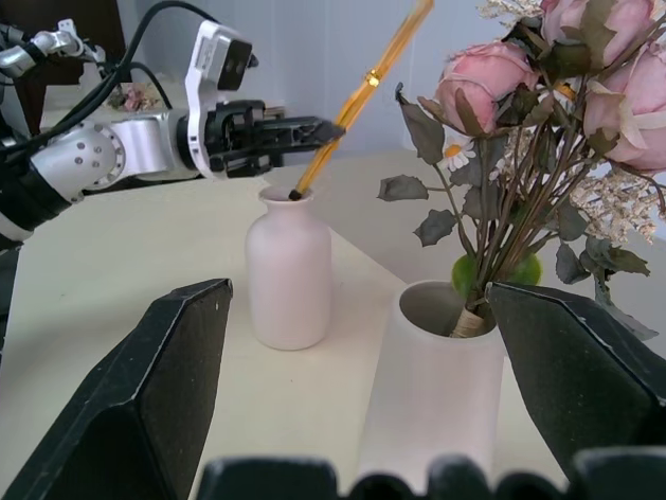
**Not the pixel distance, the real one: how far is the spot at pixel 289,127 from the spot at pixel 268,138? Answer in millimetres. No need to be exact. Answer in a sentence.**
I'd say 20 mm.

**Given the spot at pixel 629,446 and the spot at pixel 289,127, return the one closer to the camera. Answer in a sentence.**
The spot at pixel 629,446 is the nearer one.

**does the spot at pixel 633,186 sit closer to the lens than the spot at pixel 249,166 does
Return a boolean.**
true

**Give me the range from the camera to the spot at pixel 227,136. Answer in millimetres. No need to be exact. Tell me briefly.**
Maybe 324 mm.

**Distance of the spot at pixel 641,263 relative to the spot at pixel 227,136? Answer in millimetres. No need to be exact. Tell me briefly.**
Roughly 275 mm.

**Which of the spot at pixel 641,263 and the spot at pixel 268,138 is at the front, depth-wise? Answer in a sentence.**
The spot at pixel 641,263 is closer to the camera.

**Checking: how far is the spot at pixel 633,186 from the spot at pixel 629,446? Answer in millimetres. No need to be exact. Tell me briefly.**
Close to 147 mm.

